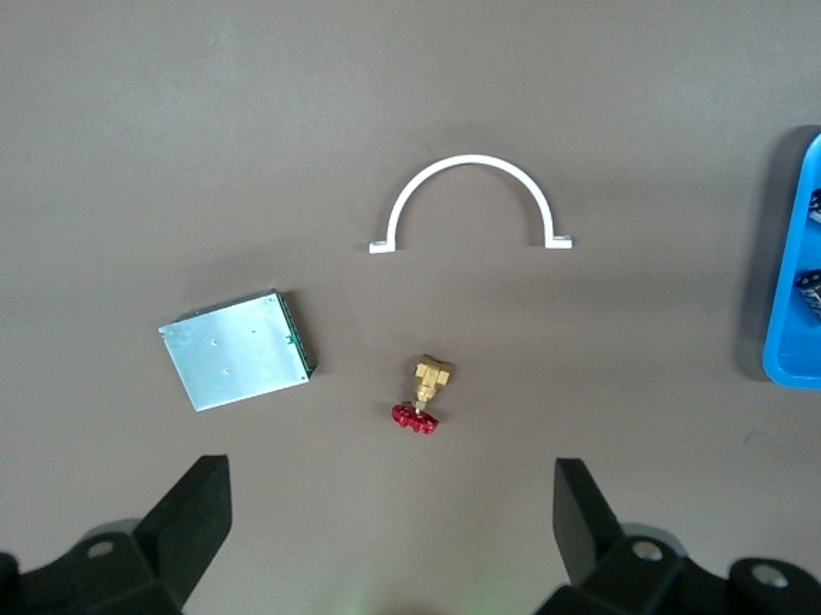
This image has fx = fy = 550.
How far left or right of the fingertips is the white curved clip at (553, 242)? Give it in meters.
About 0.134 m to the right.
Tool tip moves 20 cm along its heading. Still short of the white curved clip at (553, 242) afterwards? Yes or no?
yes
